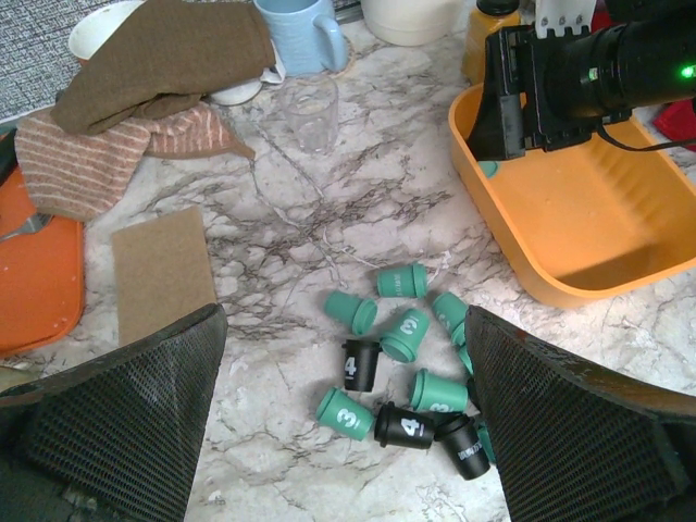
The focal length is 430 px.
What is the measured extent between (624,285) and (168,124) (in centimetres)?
47.5

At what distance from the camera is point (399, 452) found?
0.352 meters

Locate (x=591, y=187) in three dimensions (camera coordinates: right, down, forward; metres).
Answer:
(0.254, -0.078, 0.441)

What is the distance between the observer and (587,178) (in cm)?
44.6

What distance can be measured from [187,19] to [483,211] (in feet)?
1.302

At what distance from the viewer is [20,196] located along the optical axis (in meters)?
0.505

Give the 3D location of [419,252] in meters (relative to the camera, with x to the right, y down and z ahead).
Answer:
(0.072, -0.010, 0.430)

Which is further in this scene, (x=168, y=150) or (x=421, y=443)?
(x=168, y=150)

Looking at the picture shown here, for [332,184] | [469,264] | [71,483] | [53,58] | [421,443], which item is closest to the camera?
[71,483]

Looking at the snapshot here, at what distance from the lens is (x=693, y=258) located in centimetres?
33.4

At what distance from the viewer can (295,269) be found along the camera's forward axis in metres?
0.434

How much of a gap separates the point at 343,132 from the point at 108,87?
0.254m

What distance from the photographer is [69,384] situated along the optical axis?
0.078 m

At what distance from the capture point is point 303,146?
19.25 inches

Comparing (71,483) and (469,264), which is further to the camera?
(469,264)

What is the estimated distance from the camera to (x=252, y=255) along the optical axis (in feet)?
1.464

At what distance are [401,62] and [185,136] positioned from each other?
0.946 ft
